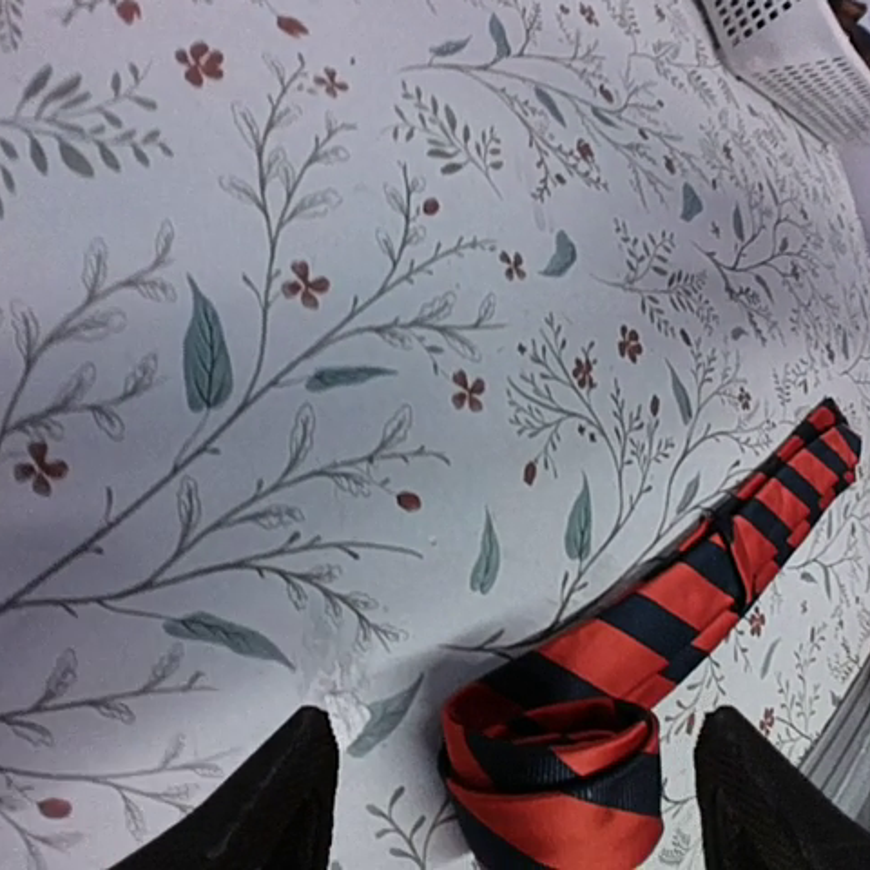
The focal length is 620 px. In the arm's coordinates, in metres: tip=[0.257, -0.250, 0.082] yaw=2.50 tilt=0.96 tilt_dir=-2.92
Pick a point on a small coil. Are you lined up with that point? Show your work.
Small coil: pixel (550, 780)
Going straight down, the gripper lands at: (318, 670)
Gap right in the image ≈ 0.043 m
Gap up in the image ≈ -0.027 m
Image right, in the arm's axes = (cos(yaw), sin(yaw)) = (cos(2.50), sin(2.50)) = (-0.801, 0.598)
Image up, in the arm's axes = (-sin(yaw), cos(yaw)) = (-0.598, -0.801)
Move = gap right × image right + gap up × image up = 0.043 × (-0.801, 0.598) + (-0.027) × (-0.598, -0.801) = (-0.018, 0.047) m
Target = tip + move = (0.257, -0.250) + (-0.018, 0.047) = (0.239, -0.203) m
Distance to move = √((-0.018)² + 0.047²) = 0.050 m
Lined up (within 0.02 m)? 0.050 ≥ 0.02, so no
